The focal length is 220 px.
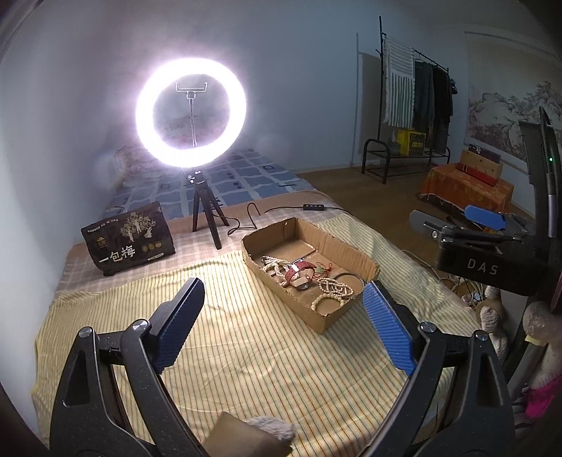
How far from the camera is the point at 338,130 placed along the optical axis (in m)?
2.066

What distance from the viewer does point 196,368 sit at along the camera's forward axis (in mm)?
272

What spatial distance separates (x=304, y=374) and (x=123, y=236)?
1.648ft

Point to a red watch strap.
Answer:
(299, 272)

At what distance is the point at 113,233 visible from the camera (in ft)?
1.380

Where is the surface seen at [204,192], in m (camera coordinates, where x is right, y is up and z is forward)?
(-0.198, 0.078, 0.534)

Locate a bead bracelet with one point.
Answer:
[324, 300]

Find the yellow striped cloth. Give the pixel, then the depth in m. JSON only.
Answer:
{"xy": [228, 351], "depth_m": 0.306}

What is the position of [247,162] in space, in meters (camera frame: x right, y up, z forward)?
(-0.223, 0.390, 1.367)

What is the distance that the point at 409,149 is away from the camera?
192.8cm

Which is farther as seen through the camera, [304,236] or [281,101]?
[281,101]

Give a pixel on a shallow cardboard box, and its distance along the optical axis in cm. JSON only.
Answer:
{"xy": [365, 262], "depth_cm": 41.7}

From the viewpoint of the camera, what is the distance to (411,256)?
98.5cm

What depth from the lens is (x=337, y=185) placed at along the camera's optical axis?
1835 millimetres

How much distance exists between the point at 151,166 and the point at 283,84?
50.92 inches

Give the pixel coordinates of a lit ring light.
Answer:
(191, 112)

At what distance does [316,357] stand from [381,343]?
0.118 metres

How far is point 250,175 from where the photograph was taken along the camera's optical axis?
111.4 centimetres

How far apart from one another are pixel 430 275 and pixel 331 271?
26.8 cm

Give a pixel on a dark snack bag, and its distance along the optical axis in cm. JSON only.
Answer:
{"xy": [128, 239], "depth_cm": 44.8}

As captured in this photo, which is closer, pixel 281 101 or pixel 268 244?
pixel 268 244

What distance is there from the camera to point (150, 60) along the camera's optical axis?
1.042 meters
